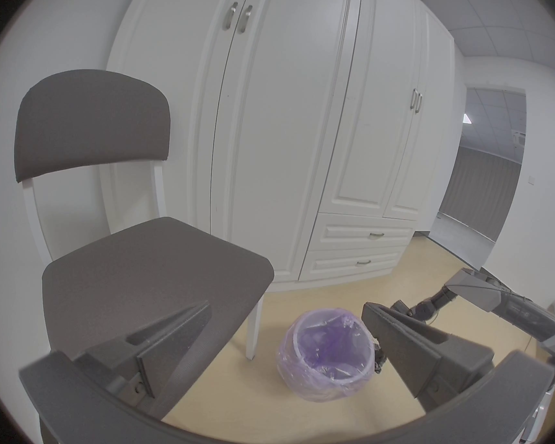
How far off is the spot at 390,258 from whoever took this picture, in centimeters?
96.6 centimeters

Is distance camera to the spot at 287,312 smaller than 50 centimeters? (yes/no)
no

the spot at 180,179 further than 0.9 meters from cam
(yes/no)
no

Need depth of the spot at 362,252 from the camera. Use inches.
33.2 inches

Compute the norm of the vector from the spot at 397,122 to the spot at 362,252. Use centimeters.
67.0 centimeters

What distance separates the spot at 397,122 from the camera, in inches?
22.0 inches

